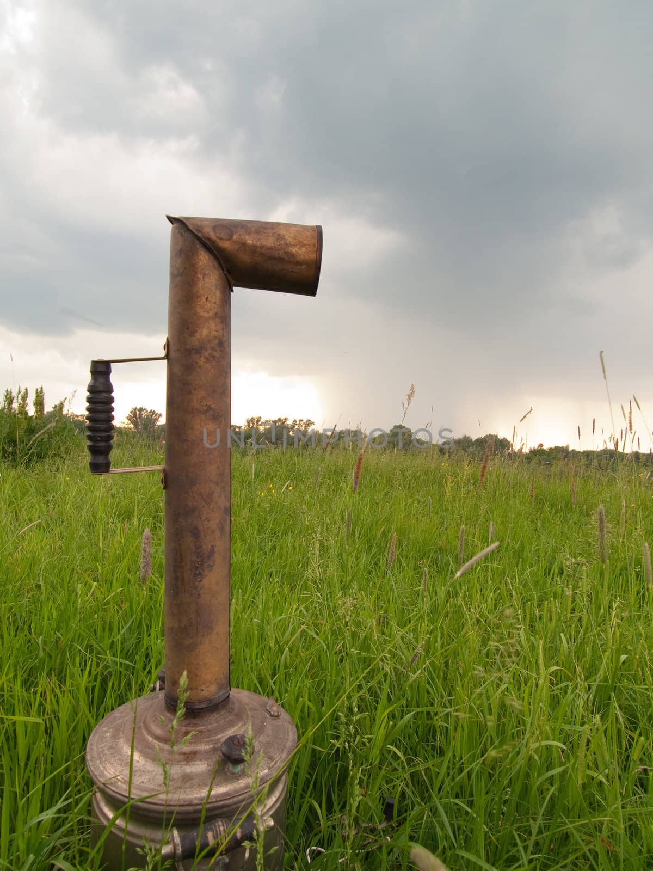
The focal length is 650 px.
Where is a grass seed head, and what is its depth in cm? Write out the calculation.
Location: (146, 557)
Opposite edges: (143, 586), (146, 529)
Size in pixels = √((146 − 143)² + (586 − 529)²) = 57 px
Real size ≈ 7.6 cm
Depth = focal length × real size / size in pixels = 650 × 7.6 / 57 = 86.7 cm
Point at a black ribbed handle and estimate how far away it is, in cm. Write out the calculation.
Location: (99, 416)
Opposite edges: (99, 474), (100, 360)
Size in pixels = √((100 − 99)² + (474 − 360)²) = 114 px
Real size ≈ 10.6 cm
Depth = focal length × real size / size in pixels = 650 × 10.6 / 114 = 60.4 cm
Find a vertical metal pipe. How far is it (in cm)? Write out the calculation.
Location: (196, 474)
Opposite edges: (196, 237), (199, 707)
Size in pixels = √((199 − 196)² + (707 − 237)²) = 470 px
Real size ≈ 43.4 cm
Depth = focal length × real size / size in pixels = 650 × 43.4 / 470 = 60.0 cm
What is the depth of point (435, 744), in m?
0.81
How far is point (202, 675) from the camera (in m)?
0.61
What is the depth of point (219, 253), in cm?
60.9
